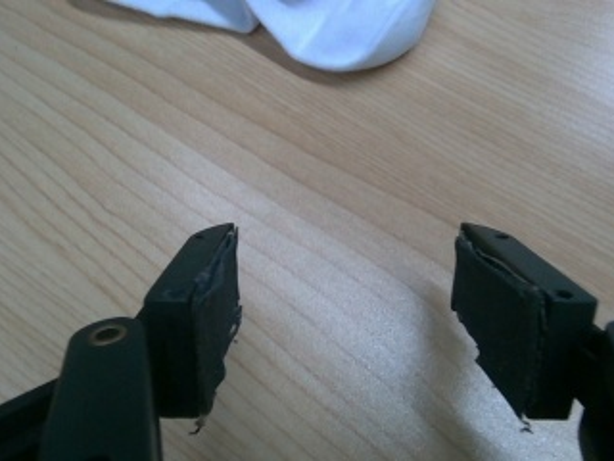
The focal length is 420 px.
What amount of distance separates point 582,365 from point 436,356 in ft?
0.158

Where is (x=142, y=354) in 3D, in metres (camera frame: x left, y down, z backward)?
(0.024, 0.018, -0.061)

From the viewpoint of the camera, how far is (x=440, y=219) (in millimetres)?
131

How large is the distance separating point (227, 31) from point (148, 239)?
3.85 inches

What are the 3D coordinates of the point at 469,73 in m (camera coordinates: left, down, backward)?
(-0.062, -0.060, -0.158)

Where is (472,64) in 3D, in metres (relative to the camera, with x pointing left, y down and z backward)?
(-0.064, -0.064, -0.159)

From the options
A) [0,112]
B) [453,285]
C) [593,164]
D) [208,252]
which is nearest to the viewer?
[208,252]

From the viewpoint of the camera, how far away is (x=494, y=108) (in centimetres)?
14.9

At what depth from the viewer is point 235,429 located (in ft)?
0.355

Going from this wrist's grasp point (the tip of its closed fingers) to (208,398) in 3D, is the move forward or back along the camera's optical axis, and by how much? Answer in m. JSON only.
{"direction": "back", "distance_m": 0.039}

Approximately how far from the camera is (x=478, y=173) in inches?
5.42

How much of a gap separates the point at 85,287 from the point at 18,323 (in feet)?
0.070

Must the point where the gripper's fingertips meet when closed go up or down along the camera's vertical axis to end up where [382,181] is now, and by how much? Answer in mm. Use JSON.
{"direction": "up", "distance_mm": 23}

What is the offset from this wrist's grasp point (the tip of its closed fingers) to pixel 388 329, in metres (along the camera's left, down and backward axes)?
(-0.013, 0.021, -0.005)

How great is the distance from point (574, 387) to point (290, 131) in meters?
0.114

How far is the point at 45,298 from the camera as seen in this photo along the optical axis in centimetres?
12.8

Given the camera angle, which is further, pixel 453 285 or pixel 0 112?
pixel 0 112

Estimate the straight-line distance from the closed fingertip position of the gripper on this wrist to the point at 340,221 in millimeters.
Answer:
23

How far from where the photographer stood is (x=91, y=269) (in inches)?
5.15

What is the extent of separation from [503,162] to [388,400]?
0.086 meters

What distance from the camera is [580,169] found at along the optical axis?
136 millimetres

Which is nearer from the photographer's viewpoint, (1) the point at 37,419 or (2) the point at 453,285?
(1) the point at 37,419

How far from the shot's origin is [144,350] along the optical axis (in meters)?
0.062

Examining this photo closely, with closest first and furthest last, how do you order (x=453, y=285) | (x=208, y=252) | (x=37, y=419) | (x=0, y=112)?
(x=37, y=419), (x=208, y=252), (x=453, y=285), (x=0, y=112)

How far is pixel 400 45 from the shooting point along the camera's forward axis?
0.157 m

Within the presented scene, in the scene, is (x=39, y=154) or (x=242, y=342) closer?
(x=242, y=342)

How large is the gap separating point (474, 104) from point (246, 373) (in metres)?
0.121
